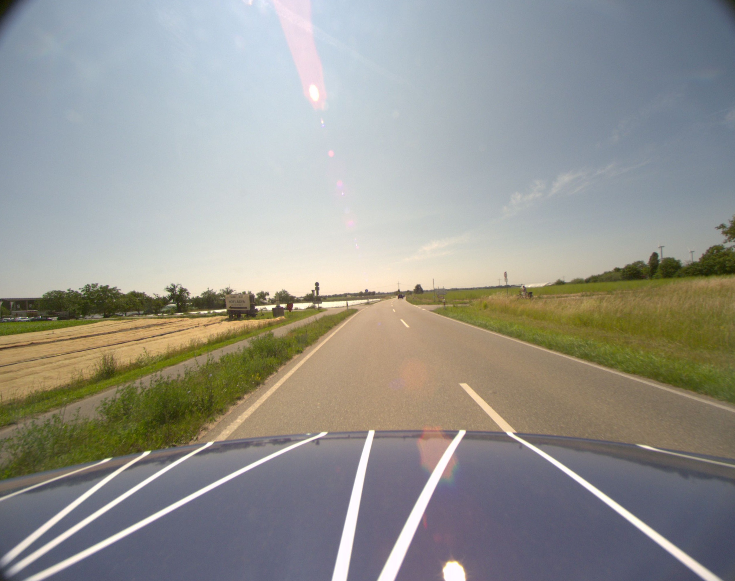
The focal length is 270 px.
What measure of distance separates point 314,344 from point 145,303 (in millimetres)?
87166

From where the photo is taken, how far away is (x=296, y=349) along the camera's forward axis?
26.4 feet

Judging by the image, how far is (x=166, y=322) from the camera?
37.0 metres

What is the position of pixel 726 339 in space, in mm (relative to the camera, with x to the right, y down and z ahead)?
(8824, 1203, 6388)

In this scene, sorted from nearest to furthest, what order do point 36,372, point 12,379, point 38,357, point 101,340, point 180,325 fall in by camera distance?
point 12,379 → point 36,372 → point 38,357 → point 101,340 → point 180,325

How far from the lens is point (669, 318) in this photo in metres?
9.51

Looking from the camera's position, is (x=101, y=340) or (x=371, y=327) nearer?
(x=371, y=327)

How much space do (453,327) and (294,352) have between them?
7.95 meters

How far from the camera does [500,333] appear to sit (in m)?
10.1

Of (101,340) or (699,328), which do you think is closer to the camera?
(699,328)

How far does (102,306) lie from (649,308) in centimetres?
9167

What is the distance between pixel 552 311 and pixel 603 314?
3.31 m

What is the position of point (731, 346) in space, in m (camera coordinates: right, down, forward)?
(8.78, 1.34, 6.27)

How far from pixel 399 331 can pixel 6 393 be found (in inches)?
521

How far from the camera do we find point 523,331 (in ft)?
34.4

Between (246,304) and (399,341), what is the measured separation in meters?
28.3

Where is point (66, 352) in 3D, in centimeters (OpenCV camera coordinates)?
(-1834, 377, 1670)

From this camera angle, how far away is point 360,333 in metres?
11.3

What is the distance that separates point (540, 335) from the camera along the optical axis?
9261 millimetres

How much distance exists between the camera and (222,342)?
551 inches

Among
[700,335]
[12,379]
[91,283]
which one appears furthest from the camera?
[91,283]

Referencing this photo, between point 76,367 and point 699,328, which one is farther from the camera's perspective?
point 76,367

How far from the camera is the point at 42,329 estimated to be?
41294mm
